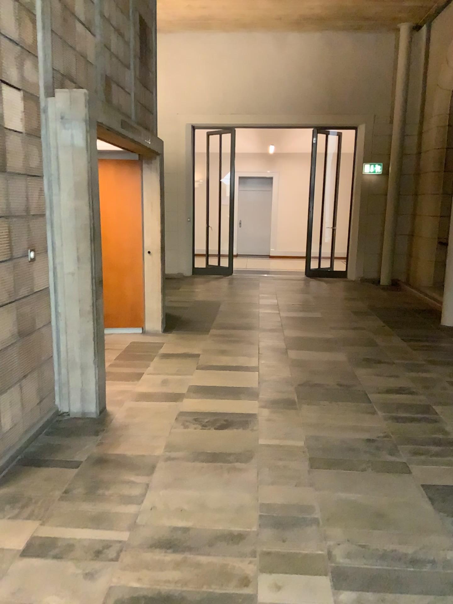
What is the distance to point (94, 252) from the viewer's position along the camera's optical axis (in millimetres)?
3480

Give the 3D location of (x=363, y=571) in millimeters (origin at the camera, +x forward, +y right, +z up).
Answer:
(2141, 587, -1175)

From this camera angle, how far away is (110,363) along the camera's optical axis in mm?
4773

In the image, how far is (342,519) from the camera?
8.17 feet

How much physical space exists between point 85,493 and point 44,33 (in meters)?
2.87

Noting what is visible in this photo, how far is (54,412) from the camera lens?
364cm

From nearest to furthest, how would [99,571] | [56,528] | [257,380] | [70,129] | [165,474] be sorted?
[99,571] < [56,528] < [165,474] < [70,129] < [257,380]

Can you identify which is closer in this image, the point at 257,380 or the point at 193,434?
the point at 193,434

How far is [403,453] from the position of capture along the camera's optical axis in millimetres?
3148

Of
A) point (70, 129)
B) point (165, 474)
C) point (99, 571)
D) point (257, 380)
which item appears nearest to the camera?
point (99, 571)

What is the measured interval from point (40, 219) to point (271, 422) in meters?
2.12

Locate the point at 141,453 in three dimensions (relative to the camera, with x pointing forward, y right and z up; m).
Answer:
(3.12, -0.52, -0.98)

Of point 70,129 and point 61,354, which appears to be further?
point 61,354

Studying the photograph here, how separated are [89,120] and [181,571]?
2.78 metres

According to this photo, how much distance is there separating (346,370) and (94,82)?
3.38m

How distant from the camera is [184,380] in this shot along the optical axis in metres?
4.38

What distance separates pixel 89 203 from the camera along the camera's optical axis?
340 cm

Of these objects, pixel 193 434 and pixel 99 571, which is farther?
pixel 193 434

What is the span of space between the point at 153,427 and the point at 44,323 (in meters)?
1.04

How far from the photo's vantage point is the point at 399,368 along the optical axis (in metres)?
4.78

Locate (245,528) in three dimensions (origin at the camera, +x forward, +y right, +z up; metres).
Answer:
(2.40, 0.09, -1.11)

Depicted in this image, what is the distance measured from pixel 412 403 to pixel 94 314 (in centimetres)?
253

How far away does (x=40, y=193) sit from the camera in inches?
131
